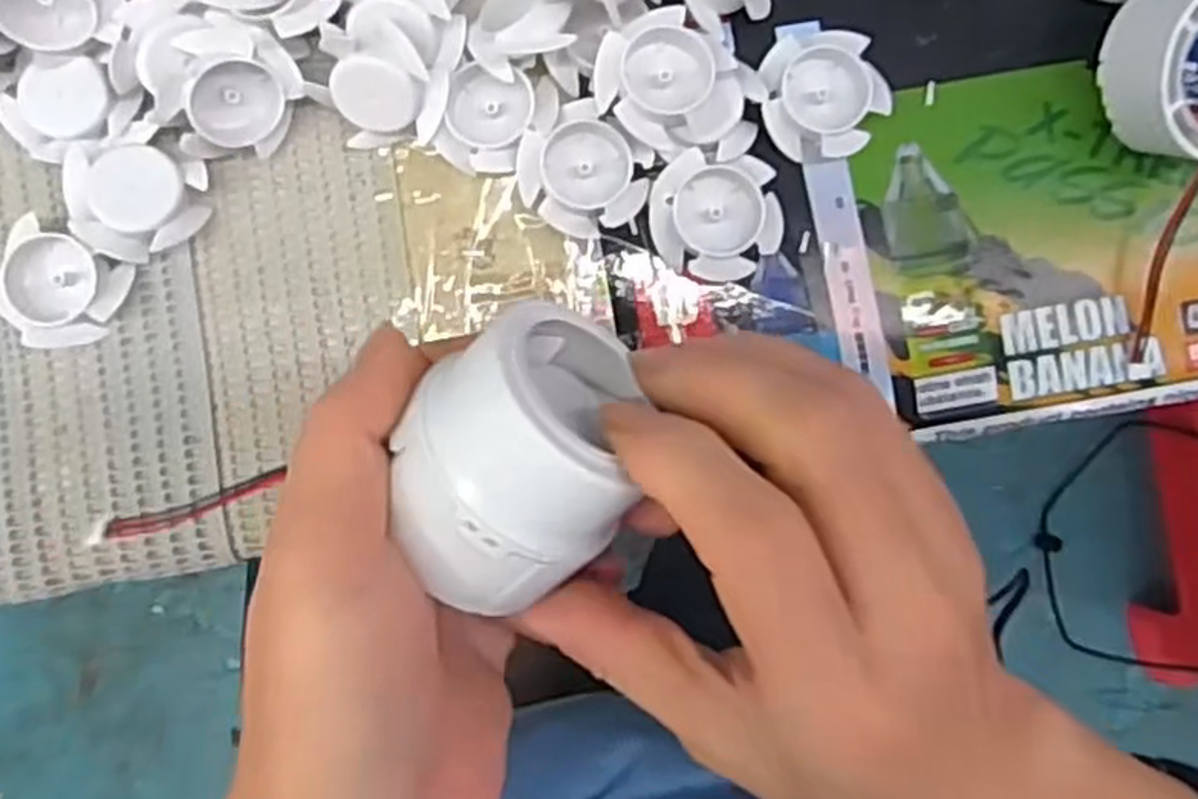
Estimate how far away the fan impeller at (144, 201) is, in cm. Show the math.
Opposite edges: (63, 201), (210, 201)
Real size ≈ 4.5 cm
Size in pixels = 210 - 63 = 147 px
Focal length ≈ 990 px
Distance from the camera = focal length · real size / size in pixels = 990 · 4.5 / 147 = 30.3 cm
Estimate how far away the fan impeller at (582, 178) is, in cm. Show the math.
Opposite edges: (541, 126), (621, 226)
Real size ≈ 4.0 cm
Size in pixels = √((621 - 541)² + (226 - 126)²) = 128 px
Distance from the camera = focal length · real size / size in pixels = 990 · 4.0 / 128 = 30.9 cm
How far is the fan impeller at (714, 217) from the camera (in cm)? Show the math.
Opposite edges: (647, 218), (782, 218)
Real size ≈ 4.2 cm
Size in pixels = 782 - 647 = 135 px
Distance from the camera = focal length · real size / size in pixels = 990 · 4.2 / 135 = 30.8 cm
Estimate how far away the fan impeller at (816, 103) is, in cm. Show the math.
Opposite edges: (815, 23), (815, 163)
Real size ≈ 4.4 cm
Size in pixels = 163 - 23 = 140 px
Distance from the camera = focal length · real size / size in pixels = 990 · 4.4 / 140 = 31.1 cm
